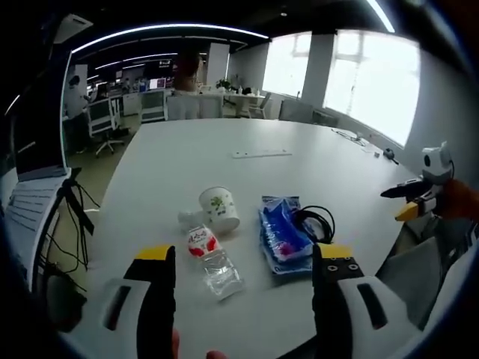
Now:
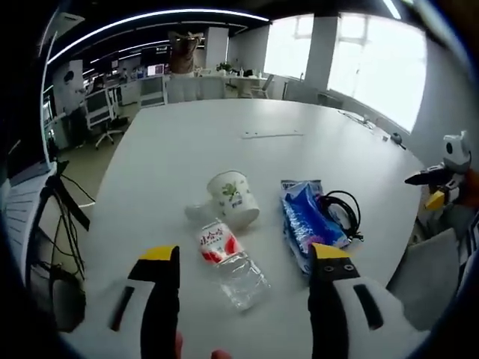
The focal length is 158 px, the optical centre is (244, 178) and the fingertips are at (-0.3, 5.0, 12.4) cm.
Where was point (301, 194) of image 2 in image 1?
[277, 208]
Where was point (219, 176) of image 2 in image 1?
[208, 191]
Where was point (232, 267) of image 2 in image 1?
[211, 261]
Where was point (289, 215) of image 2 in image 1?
[265, 225]
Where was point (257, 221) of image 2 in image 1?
[238, 229]
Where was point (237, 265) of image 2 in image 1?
[216, 260]
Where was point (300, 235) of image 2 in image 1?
[273, 243]
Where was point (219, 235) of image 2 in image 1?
[203, 236]
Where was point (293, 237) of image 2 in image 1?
[266, 244]
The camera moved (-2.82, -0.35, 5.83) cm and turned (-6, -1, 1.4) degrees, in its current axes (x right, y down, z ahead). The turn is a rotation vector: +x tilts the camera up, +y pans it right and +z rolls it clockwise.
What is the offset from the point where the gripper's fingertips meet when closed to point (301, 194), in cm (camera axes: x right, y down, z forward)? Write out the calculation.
In image 1: (277, 208)
Lens distortion: too large to triangulate
Estimated depth ≈ 28.4 cm
Right of the camera ≈ 10.8 cm
Down from the camera ≈ 3.1 cm
From the fingertips = (right, down, depth) − fingertips = (10.8, 3.1, 28.4) − (-0.3, 5.0, 12.4) = (11.1, -1.9, 16.0) cm
Between the fingers? no
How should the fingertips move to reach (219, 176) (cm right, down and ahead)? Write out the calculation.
In image 1: (208, 191)
Lens distortion: small
With the camera's turn undone = (208, 191) rotated by (6, 1, -1.4) degrees = (211, 175)
Parallax in x = 211 − 219 = -8 px, too small to triangulate
Estimated depth ≈ 26.7 cm
Right of the camera = (x − centre x) × depth / focal length = (219 − 244) × 26.7 / 158 = -4.2 cm
Down from the camera = (y − centre y) × depth / focal length = (176 − 178) × 26.7 / 158 = -0.3 cm
From the fingertips = (right, down, depth) − fingertips = (-4.2, -0.3, 26.7) − (-0.3, 5.0, 12.4) = (-3.9, -5.3, 14.3) cm
Between the fingers? no
